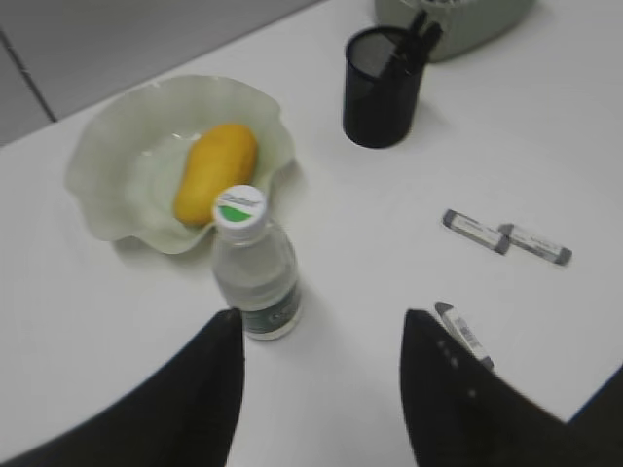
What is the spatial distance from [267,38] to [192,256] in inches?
13.07

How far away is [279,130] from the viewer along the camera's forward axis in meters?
0.476

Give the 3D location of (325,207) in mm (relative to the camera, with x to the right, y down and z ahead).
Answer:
(14, -8, 479)

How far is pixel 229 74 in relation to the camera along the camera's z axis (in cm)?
59.8

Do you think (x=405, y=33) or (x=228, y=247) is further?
(x=405, y=33)

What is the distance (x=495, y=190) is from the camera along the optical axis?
483mm

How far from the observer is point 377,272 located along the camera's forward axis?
437 mm

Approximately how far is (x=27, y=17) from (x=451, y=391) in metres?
0.538

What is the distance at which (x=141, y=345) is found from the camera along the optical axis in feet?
1.335

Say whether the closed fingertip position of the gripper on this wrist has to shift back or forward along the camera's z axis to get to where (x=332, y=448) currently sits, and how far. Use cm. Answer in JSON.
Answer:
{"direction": "forward", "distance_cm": 23.8}

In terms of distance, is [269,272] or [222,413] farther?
[269,272]

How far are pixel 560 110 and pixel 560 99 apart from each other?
1.7 cm

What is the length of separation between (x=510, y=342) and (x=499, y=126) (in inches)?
9.71

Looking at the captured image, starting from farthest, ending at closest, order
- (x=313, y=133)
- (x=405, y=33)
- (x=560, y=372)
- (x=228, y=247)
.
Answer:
(x=313, y=133) > (x=405, y=33) > (x=560, y=372) > (x=228, y=247)

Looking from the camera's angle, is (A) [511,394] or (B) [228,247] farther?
(B) [228,247]

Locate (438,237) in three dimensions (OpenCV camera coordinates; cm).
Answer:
(12.1, 2.1, 45.5)

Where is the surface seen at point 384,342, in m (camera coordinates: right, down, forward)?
(0.061, 0.106, 0.400)

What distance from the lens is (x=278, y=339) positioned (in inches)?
15.96

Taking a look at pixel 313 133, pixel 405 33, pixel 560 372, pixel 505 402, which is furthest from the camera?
pixel 313 133

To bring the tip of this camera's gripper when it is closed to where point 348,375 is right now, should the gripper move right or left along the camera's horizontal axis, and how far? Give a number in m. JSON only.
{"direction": "right", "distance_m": 0.027}

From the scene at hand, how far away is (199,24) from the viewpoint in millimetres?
595

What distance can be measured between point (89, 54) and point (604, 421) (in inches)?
23.52

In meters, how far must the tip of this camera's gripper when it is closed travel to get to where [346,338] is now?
0.293

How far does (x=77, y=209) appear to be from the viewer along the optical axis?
48.9 cm

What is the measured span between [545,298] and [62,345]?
41.5 centimetres

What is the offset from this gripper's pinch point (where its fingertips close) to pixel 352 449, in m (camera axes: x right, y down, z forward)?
(0.028, 0.137, 0.237)

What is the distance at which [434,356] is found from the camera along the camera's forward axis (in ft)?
0.306
